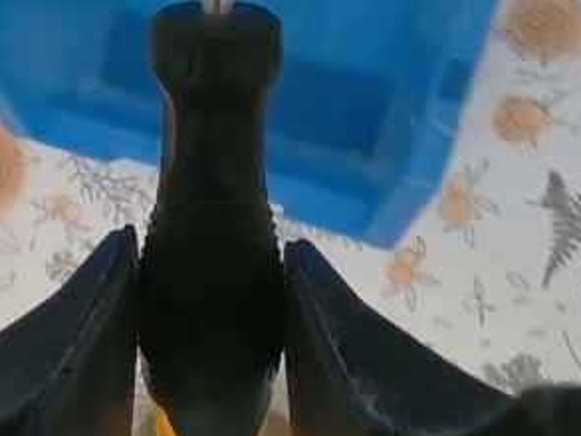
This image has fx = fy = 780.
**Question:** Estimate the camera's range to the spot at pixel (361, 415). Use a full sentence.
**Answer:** The depth of the spot at pixel (361, 415) is 68 mm.

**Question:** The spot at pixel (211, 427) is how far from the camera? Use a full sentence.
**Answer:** The camera depth at the spot at pixel (211, 427) is 141 mm.

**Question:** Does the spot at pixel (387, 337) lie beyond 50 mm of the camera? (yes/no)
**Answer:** yes

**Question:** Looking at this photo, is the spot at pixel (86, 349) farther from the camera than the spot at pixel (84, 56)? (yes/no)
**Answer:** no

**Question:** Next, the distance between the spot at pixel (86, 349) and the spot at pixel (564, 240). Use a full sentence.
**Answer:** The actual distance between the spot at pixel (86, 349) and the spot at pixel (564, 240) is close to 279 mm.

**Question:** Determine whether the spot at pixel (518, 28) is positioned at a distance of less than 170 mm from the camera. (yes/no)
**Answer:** no

